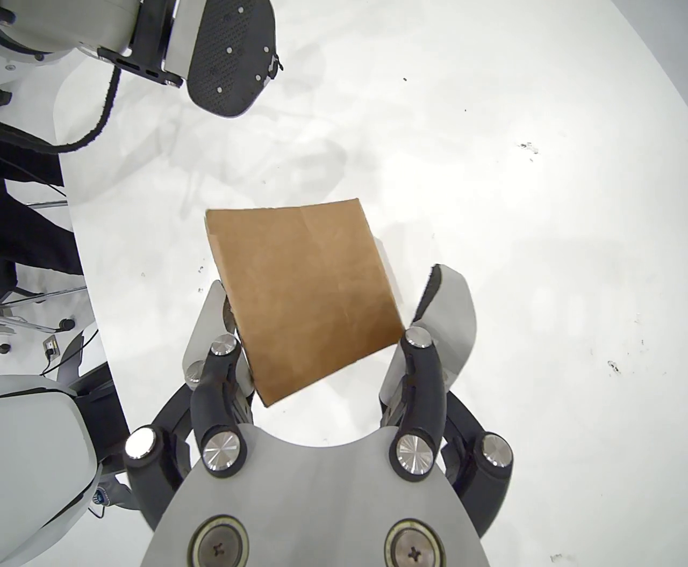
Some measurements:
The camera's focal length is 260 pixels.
**From the camera's viewpoint, is point (422, 420) closer in than point (500, 233)?
Options: Yes | No**
Yes

**Camera-to-point (344, 117) range?
Options: 95 centimeters | 22 centimeters | 11 centimeters | 46 centimeters**
22 centimeters

**Does the camera see point (543, 401) at a greater distance than point (231, 82)?
Options: Yes | No**
Yes

**i need the depth for point (496, 49)
Options: 2 centimeters | 9 centimeters | 19 centimeters | 4 centimeters**
19 centimeters

**What depth does the camera see point (583, 434) at?
Options: 9 centimeters | 12 centimeters | 17 centimeters**
17 centimeters

**how far is it point (496, 49) to point (500, 233)
Options: 7 centimeters | 15 centimeters**
15 centimeters

**How much is the distance from point (543, 401) to point (583, 434)?
Options: 4 centimeters | 6 centimeters**
4 centimeters

